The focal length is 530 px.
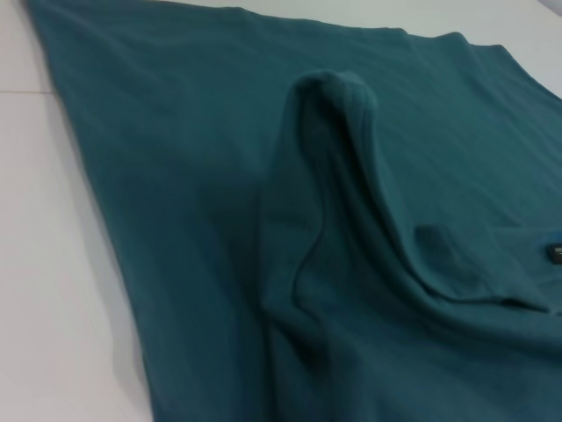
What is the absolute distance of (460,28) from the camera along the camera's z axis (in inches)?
25.86

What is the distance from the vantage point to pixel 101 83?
1.083ft

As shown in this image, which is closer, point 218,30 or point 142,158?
point 142,158

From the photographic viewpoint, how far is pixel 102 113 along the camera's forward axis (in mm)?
309

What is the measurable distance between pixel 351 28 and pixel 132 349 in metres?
0.418

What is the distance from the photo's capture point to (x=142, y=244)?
0.249 m

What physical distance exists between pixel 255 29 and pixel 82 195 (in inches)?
10.19

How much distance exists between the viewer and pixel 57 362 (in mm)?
197

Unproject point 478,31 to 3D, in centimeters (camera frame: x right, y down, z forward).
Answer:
(25.3, -22.9, 67.6)

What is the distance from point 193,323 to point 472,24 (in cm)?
61.8

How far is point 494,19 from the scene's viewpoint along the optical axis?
74.1 cm

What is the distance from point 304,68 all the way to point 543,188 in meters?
0.207

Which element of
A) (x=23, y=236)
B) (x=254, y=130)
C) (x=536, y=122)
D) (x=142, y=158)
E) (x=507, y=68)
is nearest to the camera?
(x=23, y=236)

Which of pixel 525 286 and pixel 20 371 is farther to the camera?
pixel 525 286

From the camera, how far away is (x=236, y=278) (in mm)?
251

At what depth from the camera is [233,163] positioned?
1.025ft

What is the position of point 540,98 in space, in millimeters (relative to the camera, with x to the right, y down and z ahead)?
(273, -119, 558)

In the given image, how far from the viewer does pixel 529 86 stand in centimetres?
57.4

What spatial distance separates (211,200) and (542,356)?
0.187 meters

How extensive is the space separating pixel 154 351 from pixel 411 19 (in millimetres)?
535

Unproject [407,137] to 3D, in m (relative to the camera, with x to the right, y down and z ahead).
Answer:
(0.100, -0.058, 0.404)

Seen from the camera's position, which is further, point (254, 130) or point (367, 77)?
point (367, 77)

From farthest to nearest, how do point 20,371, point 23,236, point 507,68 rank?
point 507,68, point 23,236, point 20,371
